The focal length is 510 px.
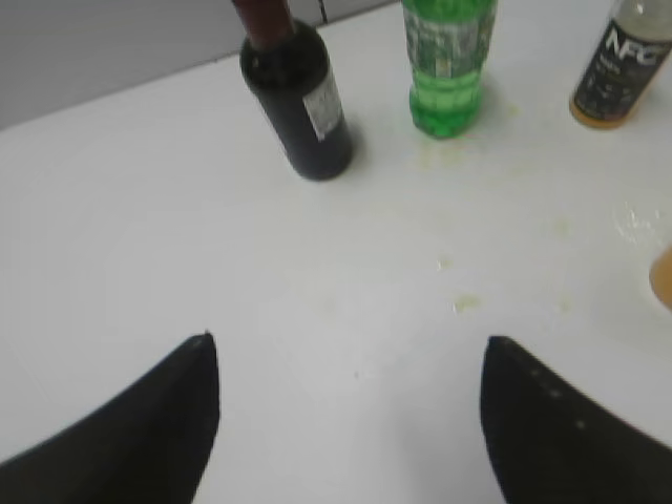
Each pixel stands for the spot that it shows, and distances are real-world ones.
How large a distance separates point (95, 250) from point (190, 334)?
0.447ft

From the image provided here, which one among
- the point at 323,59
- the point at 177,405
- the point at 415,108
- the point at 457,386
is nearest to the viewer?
the point at 177,405

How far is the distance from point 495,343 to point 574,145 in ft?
1.30

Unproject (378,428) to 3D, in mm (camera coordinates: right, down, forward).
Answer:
(30, 147, 398)

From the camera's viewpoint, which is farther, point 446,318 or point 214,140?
point 214,140

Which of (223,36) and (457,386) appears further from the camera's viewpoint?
(223,36)

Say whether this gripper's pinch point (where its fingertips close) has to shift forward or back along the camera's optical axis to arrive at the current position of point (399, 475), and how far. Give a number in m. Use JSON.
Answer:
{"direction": "forward", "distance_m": 0.265}

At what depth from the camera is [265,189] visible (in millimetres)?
492

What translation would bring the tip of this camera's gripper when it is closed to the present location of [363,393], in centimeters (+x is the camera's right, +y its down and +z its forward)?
(1.7, 9.1, 28.9)

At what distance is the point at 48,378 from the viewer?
461mm

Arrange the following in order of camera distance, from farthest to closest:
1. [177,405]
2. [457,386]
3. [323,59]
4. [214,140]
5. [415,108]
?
[214,140] > [415,108] > [457,386] > [323,59] > [177,405]

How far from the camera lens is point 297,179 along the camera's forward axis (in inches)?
19.27

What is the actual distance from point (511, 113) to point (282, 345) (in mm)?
293

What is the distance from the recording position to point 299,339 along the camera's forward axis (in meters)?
0.43

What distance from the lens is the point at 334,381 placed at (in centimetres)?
41.7

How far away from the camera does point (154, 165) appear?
1.719 feet

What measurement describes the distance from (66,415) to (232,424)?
150 mm

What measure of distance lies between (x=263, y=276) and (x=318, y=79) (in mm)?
189

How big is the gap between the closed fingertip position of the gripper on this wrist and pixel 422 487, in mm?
305

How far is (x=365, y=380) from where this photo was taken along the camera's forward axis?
41.2cm

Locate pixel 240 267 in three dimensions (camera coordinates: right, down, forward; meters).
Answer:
(-0.089, 0.027, 0.467)

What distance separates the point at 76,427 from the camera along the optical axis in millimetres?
80

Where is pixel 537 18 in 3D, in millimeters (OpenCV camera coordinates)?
(192, -214, 506)

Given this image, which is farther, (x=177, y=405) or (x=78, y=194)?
(x=78, y=194)

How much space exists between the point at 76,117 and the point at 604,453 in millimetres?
611

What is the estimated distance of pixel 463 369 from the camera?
0.40 metres

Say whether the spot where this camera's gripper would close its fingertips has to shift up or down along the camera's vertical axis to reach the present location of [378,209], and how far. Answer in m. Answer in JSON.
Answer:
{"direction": "up", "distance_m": 0.058}
